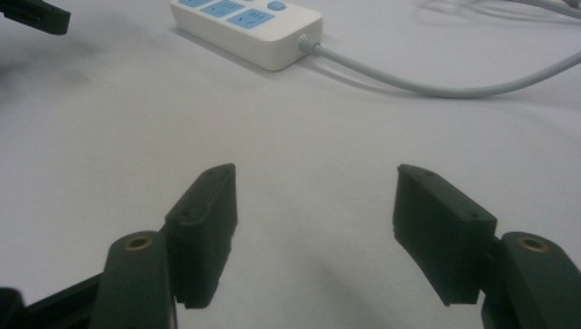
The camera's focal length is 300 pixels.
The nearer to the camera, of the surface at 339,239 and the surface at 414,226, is the surface at 414,226.
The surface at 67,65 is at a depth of 29.2 centimeters.
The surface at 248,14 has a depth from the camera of 27.7 centimeters.
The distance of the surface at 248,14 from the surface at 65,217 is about 22.1 centimeters.
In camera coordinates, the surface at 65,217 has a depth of 17.2 centimeters.
